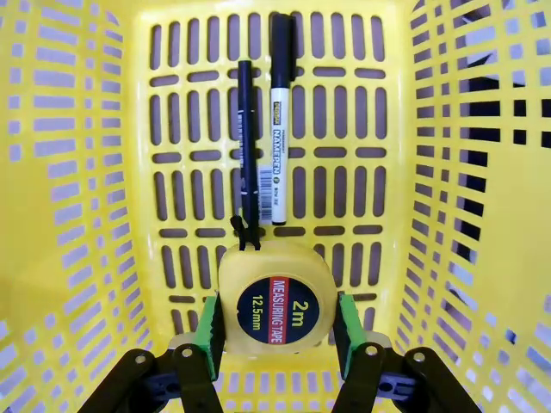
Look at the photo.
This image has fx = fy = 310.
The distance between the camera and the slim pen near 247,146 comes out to 18.9cm.
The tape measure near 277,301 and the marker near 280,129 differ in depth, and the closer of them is the tape measure.
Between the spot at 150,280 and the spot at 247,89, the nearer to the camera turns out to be the spot at 247,89.
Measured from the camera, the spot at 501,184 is 11.1cm away.
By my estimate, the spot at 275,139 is 19.0cm from the camera.
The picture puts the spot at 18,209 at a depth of 10.5cm.
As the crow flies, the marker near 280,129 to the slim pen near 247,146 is 2.3cm.
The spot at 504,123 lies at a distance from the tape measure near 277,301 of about 12.6cm.
